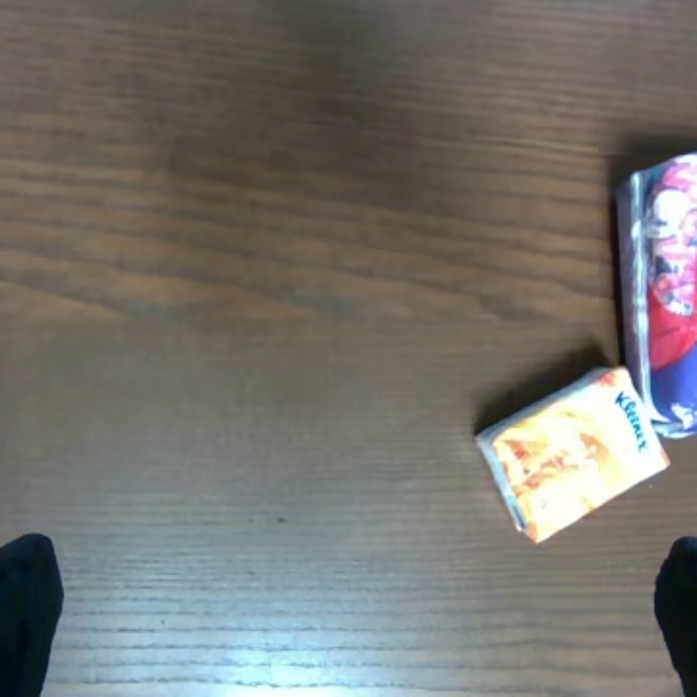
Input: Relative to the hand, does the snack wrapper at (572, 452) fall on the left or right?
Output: Looks like right.
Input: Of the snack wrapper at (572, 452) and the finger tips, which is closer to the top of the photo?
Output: The snack wrapper at (572, 452) is nearer the top of the photo than the finger tips.
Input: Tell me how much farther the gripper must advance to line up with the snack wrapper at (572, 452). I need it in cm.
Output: Still 16.4cm.
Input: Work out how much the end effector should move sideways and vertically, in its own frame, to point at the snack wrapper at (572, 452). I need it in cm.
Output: The gripper should go 9.8cm right and 9.4cm down.
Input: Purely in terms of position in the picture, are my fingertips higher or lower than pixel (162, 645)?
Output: In the picture, the fingertips appear higher than pixel (162, 645).
